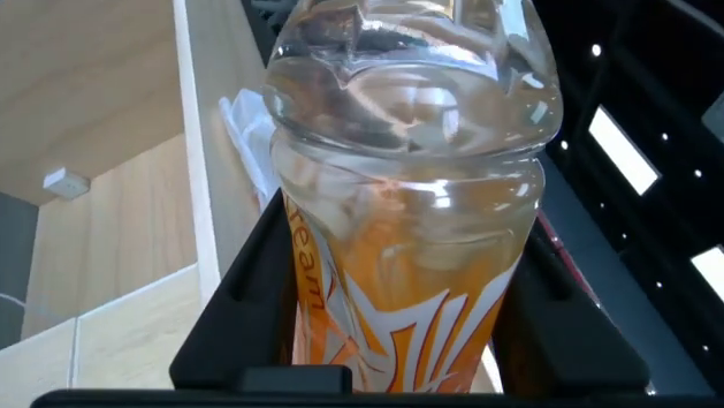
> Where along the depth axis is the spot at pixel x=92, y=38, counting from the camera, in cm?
90.0 centimetres
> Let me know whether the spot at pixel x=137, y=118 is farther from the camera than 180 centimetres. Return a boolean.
false
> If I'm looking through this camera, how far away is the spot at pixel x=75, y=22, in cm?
88.0 centimetres
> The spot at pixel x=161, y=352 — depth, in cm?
23.8 centimetres
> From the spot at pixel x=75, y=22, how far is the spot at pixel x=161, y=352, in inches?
39.4 inches
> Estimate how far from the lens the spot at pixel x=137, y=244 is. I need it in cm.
113.4 centimetres
